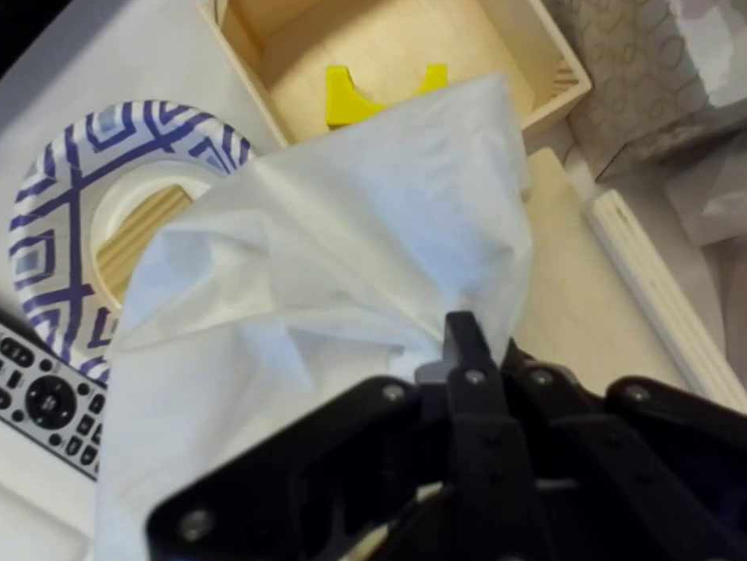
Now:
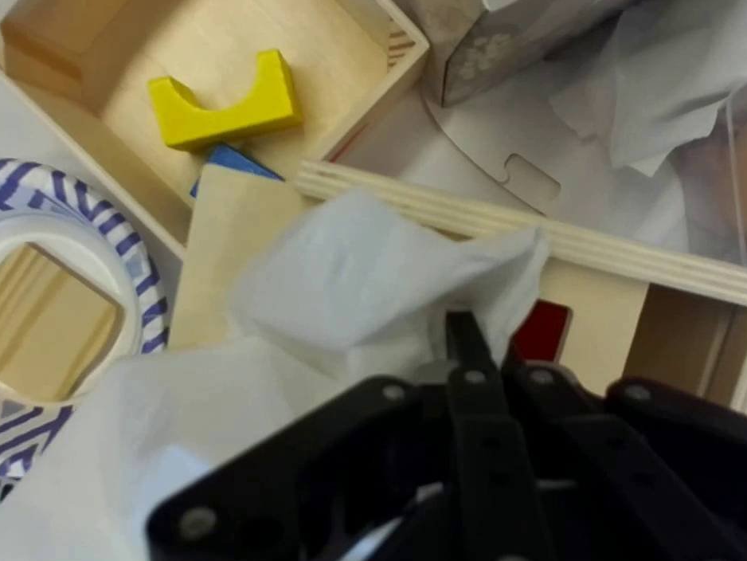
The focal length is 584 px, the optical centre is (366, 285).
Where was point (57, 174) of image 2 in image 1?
[228, 128]
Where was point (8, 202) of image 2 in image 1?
[174, 144]
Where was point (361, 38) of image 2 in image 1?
[517, 73]
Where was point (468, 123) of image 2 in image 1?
[596, 169]
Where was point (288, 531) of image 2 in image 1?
on the gripper
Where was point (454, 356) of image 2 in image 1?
on the gripper
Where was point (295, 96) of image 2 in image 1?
hidden
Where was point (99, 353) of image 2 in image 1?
hidden
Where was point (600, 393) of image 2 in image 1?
on the gripper
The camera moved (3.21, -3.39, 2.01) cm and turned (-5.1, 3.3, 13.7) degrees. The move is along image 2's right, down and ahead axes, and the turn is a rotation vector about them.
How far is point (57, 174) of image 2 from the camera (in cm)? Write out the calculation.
Same point in image 1: (228, 128)
Lens distortion: small
With the camera's turn undone = (228, 128) rotated by (5.1, -3.3, -13.7) degrees = (147, 111)
Disparity in x = 147 - 57 = 90 px
Pixels from centre = 147 - 366 = -219 px
Depth = (focal length · move right - pixels from centre · move ahead) / disparity = (584 · 3.21 - (-219) · 2.01) / 90 = (1874.64 - (-440.19)) / 90 = 2314.83 / 90 = 25.7 cm
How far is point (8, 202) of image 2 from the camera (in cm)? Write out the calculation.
Same point in image 1: (174, 144)
Lens distortion: small
With the camera's turn undone = (174, 144) rotated by (5.1, -3.3, -13.7) degrees = (96, 141)
Disparity in x = 96 - 8 = 88 px
Pixels from centre = 96 - 366 = -270 px
Depth = (focal length · move right - pixels from centre · move ahead) / disparity = (584 · 3.21 - (-270) · 2.01) / 88 = (1874.64 - (-542.7)) / 88 = 2417.34 / 88 = 27.5 cm
